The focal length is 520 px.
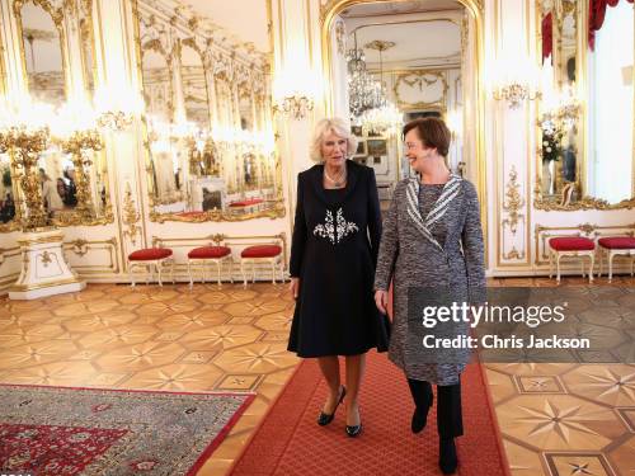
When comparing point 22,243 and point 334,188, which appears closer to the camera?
point 334,188

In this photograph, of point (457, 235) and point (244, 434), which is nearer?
point (457, 235)

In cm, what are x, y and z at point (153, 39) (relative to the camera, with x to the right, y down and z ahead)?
(-217, -262, 693)

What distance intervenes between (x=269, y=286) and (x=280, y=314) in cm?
139

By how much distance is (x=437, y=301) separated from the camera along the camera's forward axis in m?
2.16

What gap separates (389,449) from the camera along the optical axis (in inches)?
99.9

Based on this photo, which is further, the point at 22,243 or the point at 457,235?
the point at 22,243

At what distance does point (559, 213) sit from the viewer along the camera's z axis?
20.1 feet

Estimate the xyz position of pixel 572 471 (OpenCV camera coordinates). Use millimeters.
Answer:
(1149, 1054, 2292)

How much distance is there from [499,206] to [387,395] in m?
3.78

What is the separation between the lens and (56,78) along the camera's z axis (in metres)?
7.15

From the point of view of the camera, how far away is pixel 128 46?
270 inches

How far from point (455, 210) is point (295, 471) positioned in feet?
4.66

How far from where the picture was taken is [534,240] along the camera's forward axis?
20.4ft

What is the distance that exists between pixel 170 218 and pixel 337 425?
4825mm

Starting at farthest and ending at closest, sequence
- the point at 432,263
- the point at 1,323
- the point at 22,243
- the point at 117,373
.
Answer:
the point at 22,243, the point at 1,323, the point at 117,373, the point at 432,263

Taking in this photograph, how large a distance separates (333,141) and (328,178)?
21 cm

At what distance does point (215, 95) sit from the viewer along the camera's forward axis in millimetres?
7041

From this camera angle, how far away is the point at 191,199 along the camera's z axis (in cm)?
699

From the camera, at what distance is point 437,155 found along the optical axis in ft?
7.15

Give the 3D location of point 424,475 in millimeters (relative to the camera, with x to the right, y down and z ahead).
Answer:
(484, 1069, 2313)

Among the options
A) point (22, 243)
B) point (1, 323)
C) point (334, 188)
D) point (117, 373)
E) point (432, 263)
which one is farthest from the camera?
point (22, 243)

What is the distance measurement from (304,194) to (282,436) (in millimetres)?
1291
